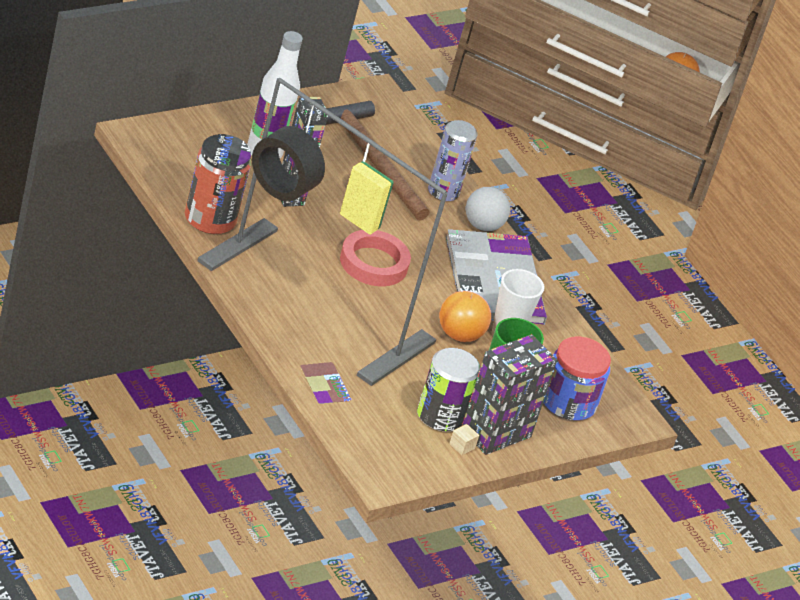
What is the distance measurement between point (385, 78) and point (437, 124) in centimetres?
120.3

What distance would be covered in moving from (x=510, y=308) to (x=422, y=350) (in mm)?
150

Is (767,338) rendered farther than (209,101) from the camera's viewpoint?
Yes

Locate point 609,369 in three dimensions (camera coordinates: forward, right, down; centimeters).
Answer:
(512.6, 31.9, 10.6)

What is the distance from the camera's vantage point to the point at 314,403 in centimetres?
504.6

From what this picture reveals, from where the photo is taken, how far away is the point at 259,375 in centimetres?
620.2

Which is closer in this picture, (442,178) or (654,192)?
(442,178)

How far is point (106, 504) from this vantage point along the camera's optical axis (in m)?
5.859

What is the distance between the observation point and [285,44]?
17.507 feet

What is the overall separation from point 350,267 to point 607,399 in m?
0.455

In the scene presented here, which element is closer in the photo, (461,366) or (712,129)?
(461,366)

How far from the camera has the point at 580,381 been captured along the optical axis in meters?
5.090

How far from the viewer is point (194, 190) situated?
206.95 inches

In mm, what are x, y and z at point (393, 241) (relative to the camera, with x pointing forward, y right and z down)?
(5340, -10, -93)

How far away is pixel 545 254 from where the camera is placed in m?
6.660

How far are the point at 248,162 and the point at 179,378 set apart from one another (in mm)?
999

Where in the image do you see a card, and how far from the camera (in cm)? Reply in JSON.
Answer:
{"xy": [325, 383], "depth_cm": 508.4}

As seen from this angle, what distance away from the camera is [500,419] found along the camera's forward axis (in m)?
5.001
